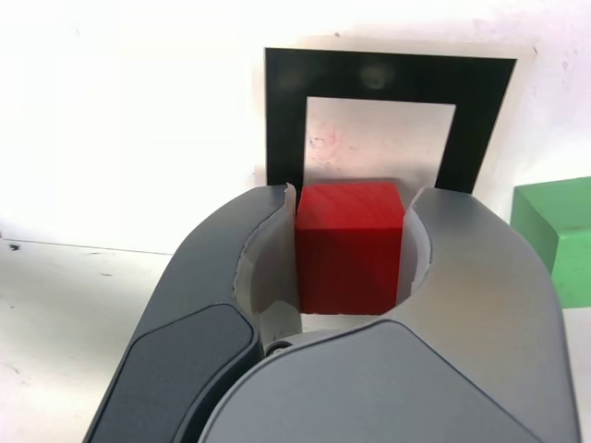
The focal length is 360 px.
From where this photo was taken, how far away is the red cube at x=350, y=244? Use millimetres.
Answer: Estimated at 123 millimetres.
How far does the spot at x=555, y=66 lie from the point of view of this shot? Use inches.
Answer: I'd say 5.4 inches.
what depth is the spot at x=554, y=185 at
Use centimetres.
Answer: It's 15.8 centimetres away.
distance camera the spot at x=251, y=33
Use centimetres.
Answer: The camera is 14.0 centimetres from the spot at x=251, y=33.
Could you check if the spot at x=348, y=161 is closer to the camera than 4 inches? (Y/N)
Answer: N
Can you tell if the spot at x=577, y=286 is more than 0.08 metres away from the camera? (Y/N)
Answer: Y
